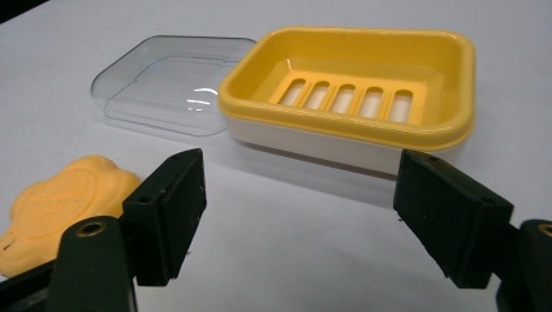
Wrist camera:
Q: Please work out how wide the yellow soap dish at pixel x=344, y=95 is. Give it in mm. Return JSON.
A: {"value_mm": 122}
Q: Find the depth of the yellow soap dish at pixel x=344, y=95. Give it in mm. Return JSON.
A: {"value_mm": 185}
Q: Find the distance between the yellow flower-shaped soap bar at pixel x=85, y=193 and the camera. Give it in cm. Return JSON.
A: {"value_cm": 12.7}
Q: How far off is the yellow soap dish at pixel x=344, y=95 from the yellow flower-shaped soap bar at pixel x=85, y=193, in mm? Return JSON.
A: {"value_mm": 153}
